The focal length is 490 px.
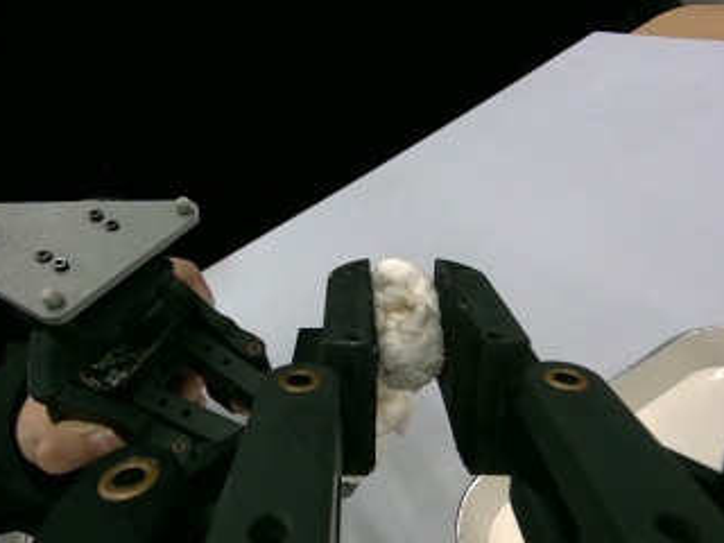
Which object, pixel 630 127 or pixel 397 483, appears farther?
pixel 630 127

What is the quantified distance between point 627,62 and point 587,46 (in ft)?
0.228

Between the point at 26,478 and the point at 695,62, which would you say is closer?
the point at 26,478

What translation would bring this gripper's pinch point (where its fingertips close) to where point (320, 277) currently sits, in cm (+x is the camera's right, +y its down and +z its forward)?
(-4.1, -0.2, 27.5)

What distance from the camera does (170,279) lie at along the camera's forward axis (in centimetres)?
19.2

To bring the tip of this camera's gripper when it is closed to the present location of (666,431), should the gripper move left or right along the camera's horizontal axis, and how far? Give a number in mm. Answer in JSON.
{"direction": "right", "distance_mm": 113}

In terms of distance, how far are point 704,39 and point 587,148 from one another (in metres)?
0.185

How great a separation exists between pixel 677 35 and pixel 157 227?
0.507 meters

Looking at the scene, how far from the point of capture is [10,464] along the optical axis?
23.1 centimetres

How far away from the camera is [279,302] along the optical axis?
1.264 ft

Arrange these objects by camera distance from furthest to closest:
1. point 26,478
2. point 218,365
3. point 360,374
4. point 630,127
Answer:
point 630,127 > point 26,478 > point 218,365 > point 360,374

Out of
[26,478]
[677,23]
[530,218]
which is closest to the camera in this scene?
[26,478]

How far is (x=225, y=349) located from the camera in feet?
0.674

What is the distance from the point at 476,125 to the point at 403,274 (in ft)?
1.325

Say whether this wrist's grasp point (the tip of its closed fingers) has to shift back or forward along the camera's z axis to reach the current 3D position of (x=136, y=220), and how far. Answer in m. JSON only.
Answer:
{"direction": "forward", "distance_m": 0.052}

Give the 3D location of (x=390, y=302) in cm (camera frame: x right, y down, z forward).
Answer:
(0.5, 0.6, 9.2)

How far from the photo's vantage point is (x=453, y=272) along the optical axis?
97 millimetres

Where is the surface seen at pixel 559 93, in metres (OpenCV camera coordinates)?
(0.177, -0.159, 0.440)

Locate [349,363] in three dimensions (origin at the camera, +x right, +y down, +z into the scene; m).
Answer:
(-0.002, 0.014, 0.074)

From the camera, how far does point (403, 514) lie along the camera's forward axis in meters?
0.219

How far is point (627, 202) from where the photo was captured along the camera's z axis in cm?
30.2

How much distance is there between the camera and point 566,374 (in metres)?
0.071

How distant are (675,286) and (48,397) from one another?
283mm

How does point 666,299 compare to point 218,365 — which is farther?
point 666,299

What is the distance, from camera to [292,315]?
366 millimetres

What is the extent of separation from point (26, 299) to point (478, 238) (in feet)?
0.878

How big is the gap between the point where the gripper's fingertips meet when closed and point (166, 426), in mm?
122
